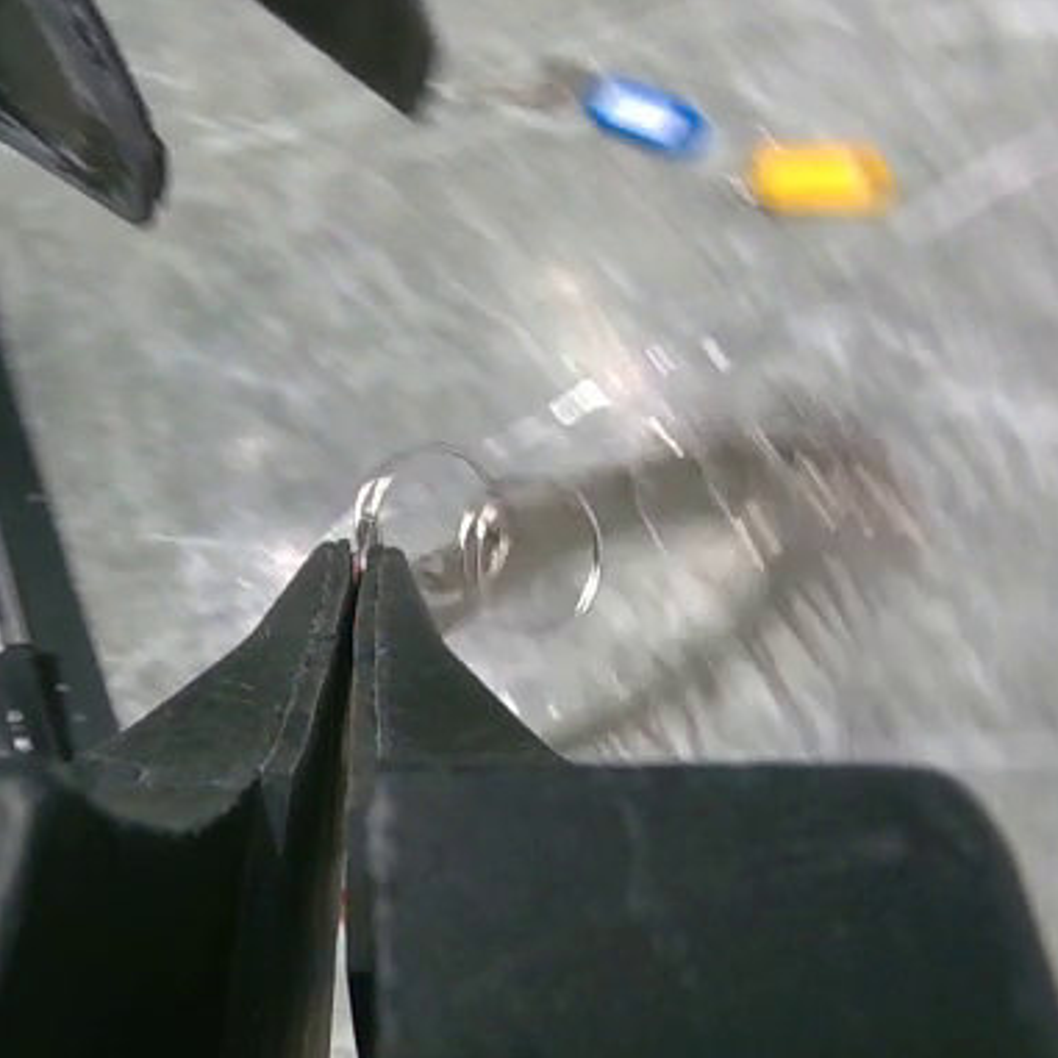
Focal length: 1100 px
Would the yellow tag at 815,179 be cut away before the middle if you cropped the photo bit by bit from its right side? yes
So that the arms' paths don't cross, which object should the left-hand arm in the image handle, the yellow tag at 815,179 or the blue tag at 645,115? the blue tag
